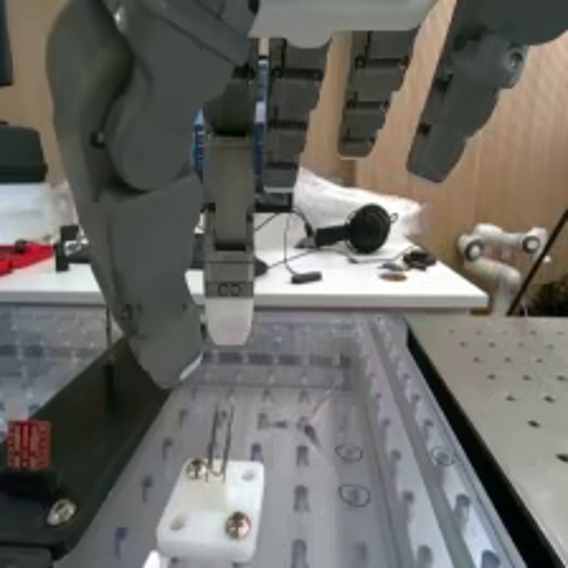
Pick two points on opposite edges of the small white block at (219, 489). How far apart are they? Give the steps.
True size ≈ 3.9 cm
Edge pixels: (176, 482), (261, 496)
Apparent size = √((261 − 176)² + (496 − 482)²) = 86 px
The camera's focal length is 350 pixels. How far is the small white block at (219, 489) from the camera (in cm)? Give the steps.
Depth = focal length × true size / apparent size = 350 × 3.9 / 86 = 15.9 cm
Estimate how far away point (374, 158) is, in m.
2.352
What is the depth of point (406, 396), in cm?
23.1
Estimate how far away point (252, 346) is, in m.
0.300
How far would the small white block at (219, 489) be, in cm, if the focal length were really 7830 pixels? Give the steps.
Depth = focal length × true size / apparent size = 7830 × 3.9 / 86 = 355.1 cm
